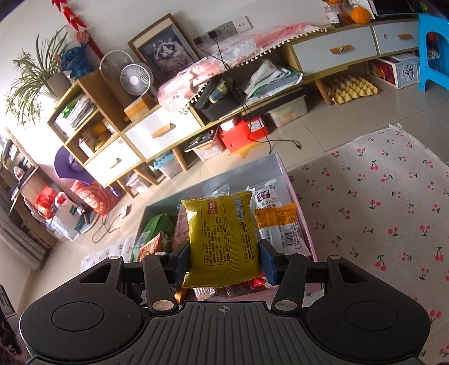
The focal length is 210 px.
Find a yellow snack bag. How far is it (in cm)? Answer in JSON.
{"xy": [221, 238], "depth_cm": 12.9}
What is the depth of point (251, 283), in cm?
18.3
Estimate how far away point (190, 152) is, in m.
1.170
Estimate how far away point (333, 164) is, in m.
0.280
